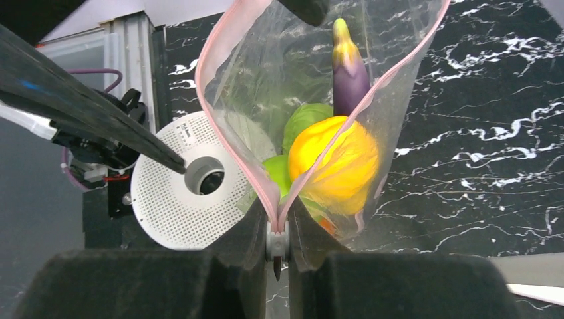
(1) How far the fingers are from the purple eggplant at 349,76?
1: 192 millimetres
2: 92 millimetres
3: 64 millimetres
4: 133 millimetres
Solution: 4
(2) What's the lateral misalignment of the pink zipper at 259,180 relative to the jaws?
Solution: Left 8 millimetres
